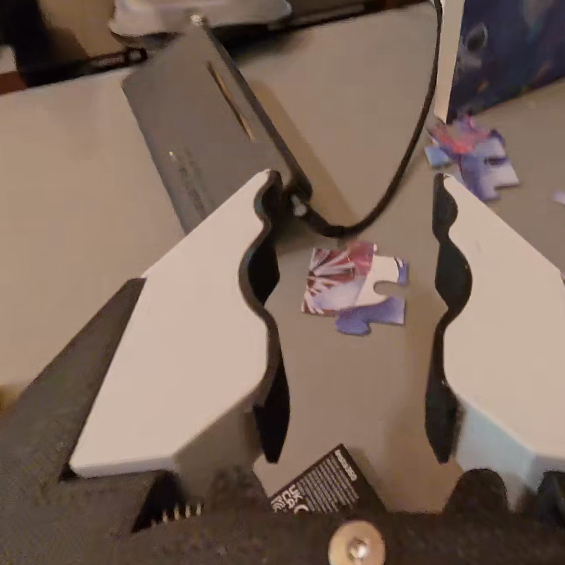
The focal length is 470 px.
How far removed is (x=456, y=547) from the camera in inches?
2.03

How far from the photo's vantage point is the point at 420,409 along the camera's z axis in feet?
0.637

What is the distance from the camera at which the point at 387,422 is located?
19.3cm

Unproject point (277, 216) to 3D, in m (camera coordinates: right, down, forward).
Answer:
(0.000, -0.017, 0.119)

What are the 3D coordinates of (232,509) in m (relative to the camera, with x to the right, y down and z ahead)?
(-0.005, 0.027, 0.062)

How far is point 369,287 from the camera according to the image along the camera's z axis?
0.723ft

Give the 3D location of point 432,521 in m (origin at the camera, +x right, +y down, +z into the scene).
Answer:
(0.017, 0.026, 0.054)

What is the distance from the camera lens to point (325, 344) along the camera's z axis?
21.1 cm

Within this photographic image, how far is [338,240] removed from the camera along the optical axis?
0.235 m

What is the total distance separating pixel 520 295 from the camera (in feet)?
0.275

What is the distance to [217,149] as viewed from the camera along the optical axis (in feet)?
0.742

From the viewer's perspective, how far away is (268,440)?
0.077m
